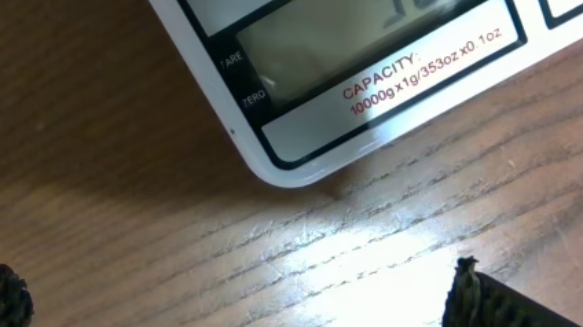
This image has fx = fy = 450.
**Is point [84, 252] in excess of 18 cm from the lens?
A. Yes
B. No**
B. No

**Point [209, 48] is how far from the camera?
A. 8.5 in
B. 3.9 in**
B. 3.9 in

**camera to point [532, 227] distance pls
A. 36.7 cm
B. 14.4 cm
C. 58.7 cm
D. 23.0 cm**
B. 14.4 cm

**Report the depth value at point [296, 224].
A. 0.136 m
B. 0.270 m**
A. 0.136 m

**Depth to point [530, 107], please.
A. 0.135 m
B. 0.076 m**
A. 0.135 m

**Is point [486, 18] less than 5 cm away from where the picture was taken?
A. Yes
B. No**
B. No

